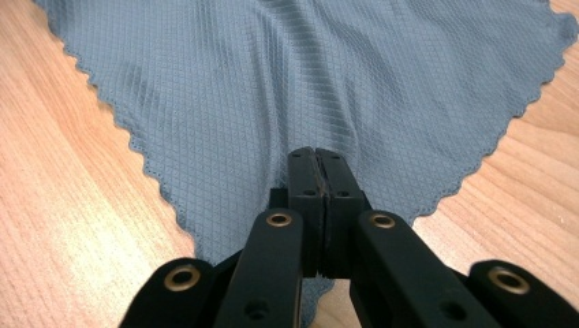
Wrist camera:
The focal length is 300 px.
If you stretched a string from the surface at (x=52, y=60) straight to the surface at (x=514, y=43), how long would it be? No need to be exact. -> about 229 mm
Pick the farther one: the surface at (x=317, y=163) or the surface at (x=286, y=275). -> the surface at (x=317, y=163)
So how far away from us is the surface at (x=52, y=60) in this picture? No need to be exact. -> about 138 mm
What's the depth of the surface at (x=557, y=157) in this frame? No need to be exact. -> about 124 mm
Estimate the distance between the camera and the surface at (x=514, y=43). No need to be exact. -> about 153 mm
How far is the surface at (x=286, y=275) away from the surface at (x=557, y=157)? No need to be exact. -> about 135 mm
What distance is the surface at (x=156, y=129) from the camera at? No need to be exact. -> about 123 mm
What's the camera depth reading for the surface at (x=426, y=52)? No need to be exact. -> about 148 mm
